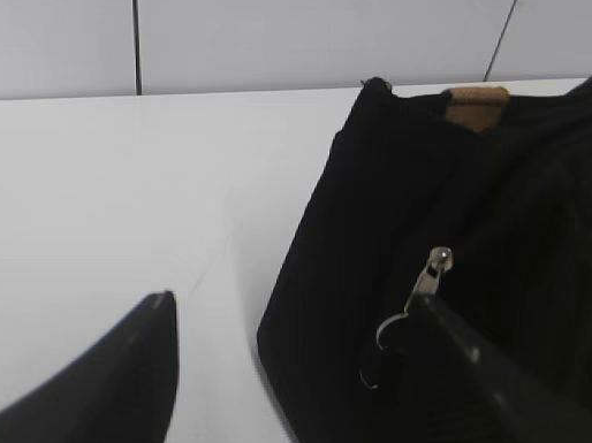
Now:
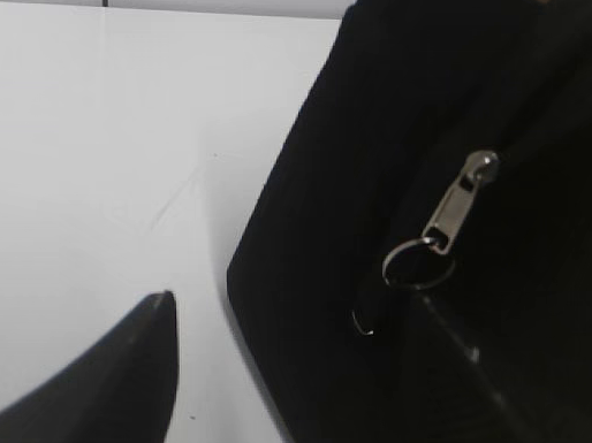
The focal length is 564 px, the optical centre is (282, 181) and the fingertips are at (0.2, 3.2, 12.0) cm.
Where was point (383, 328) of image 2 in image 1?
[384, 384]
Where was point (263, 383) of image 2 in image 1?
[293, 433]
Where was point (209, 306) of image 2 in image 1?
[243, 365]
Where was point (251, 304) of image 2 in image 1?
[279, 364]
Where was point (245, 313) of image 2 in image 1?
[274, 372]
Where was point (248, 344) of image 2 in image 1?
[278, 399]
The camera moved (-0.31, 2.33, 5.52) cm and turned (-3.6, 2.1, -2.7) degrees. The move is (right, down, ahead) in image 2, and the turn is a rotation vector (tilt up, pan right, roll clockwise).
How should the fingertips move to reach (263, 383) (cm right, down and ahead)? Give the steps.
Same point in image 1: (293, 433)
Lens distortion: small
Corrected for the turn = (293, 433) rotated by (3.6, -2.1, 2.7) degrees = (262, 391)
Parallax in y = 391 - 383 = 8 px, too small to triangulate
Depth ~ 25.2 cm
Right of the camera = (x - centre x) * depth / focal length = (263 - 282) * 25.2 / 564 = -0.8 cm
Down from the camera = (y - centre y) * depth / focal length = (383 - 181) * 25.2 / 564 = 9.0 cm
From the fingertips = (right, down, depth) - fingertips = (-0.8, 9.0, 25.2) - (0.2, 3.2, 12.0) = (-1.0, 5.8, 13.2) cm
Would the fingertips close on that exact spot? no
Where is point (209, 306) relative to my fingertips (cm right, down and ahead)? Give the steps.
Same point in image 1: (243, 365)
Lens distortion: small
Corrected for the turn = (243, 365) rotated by (3.6, -2.1, 2.7) degrees = (215, 325)
Parallax in y = 325 - 306 = 19 px
Pixels from centre = 325 - 181 = 144 px
Depth = (focal length * move down - pixels from centre * move ahead) / parallax = (564 * 2.33 - 144 * 5.52) / 19 = (1314.12 - 794.88) / 19 = 519.24 / 19 = 27.3 cm
Right of the camera = (x - centre x) * depth / focal length = (209 - 282) * 27.3 / 564 = -3.5 cm
Down from the camera = (y - centre y) * depth / focal length = (306 - 181) * 27.3 / 564 = 6.1 cm
From the fingertips = (right, down, depth) - fingertips = (-3.5, 6.1, 27.3) - (0.2, 3.2, 12.0) = (-3.7, 2.9, 15.3) cm
Would the fingertips close on that exact spot? no
